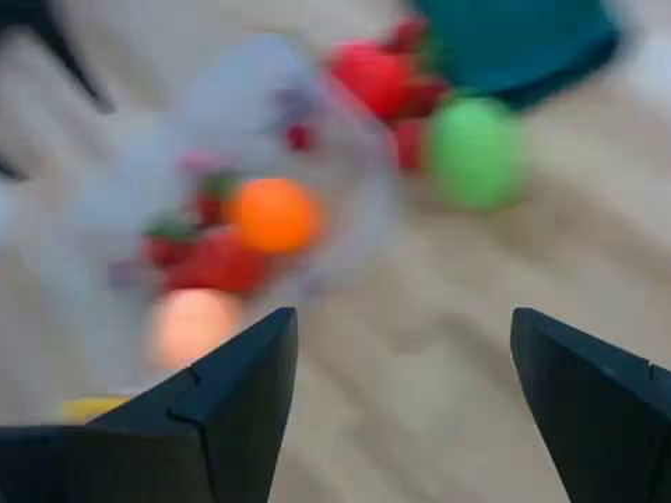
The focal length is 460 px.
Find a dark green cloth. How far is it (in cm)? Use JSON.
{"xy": [523, 46], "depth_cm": 30.2}
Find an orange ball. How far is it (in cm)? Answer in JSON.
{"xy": [274, 214], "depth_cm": 27.6}
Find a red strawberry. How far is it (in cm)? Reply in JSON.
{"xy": [408, 32], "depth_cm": 31.0}
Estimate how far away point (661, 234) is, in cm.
25.5
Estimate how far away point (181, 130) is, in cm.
38.0
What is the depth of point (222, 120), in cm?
37.0
